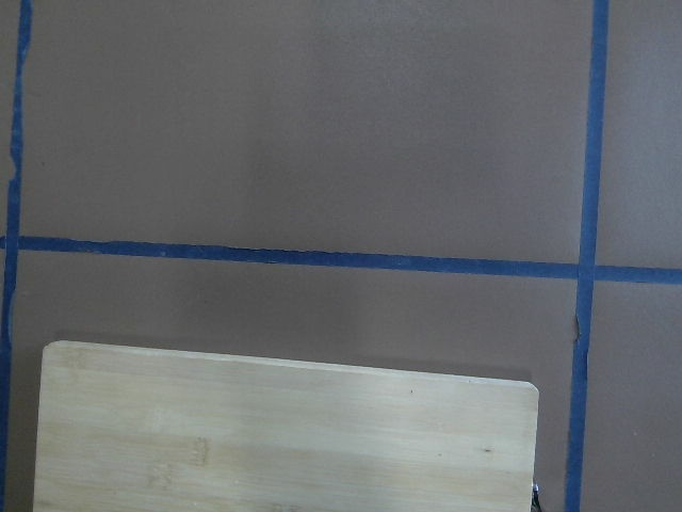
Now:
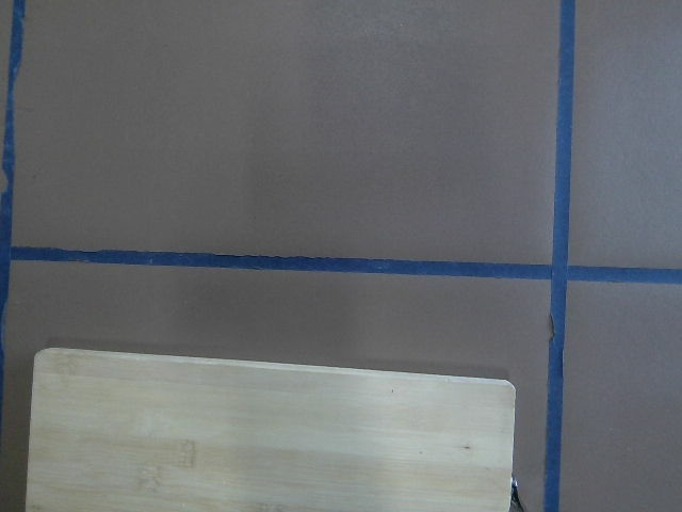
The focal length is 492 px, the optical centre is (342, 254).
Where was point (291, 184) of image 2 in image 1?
[309, 175]
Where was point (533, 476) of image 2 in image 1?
[554, 480]
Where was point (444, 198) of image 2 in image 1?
[468, 193]
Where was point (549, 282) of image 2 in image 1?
[575, 281]
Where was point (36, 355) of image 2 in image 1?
[45, 348]
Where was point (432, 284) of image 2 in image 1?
[453, 281]
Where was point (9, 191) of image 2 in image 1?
[17, 178]
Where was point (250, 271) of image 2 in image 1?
[266, 265]
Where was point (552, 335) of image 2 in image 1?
[577, 336]
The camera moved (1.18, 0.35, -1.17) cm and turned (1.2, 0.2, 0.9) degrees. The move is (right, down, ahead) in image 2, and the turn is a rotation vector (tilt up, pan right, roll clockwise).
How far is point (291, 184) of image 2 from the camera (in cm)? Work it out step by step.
Same point in image 1: (309, 175)
Lens distortion: small
Corrected for the turn = (309, 175) rotated by (-1.2, -0.2, -0.9) degrees = (306, 186)
Shift in x = 306 - 291 = 15 px
Pixels from centre = 306 - 342 = -36 px
Depth = (focal length * move right - pixels from centre * move ahead) / shift = (492 * 1.18 - (-36) * (-1.17)) / 15 = (580.56 - 42.12) / 15 = 538.44 / 15 = 35.9 cm
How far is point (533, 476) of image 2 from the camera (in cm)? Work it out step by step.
Same point in image 1: (554, 480)
Lens distortion: small
Corrected for the turn = (554, 480) rotated by (-1.2, -0.2, -0.9) degrees = (558, 489)
Shift in x = 558 - 533 = 25 px
Pixels from centre = 558 - 342 = 216 px
Depth = (focal length * move right - pixels from centre * move ahead) / shift = (492 * 1.18 - 216 * (-1.17)) / 25 = (580.56 - (-252.72)) / 25 = 833.28 / 25 = 33.3 cm
